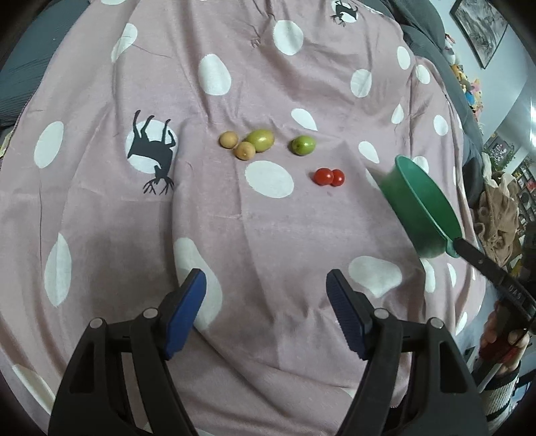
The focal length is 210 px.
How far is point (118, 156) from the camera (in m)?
0.180
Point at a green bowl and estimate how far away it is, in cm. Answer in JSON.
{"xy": [427, 215], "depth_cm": 22.2}
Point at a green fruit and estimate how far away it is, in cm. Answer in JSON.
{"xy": [261, 138], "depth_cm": 28.0}
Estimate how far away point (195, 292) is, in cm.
9.6
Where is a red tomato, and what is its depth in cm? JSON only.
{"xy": [322, 177], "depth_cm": 28.7}
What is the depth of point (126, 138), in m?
0.181
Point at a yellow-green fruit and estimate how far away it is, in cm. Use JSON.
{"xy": [244, 150], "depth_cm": 26.5}
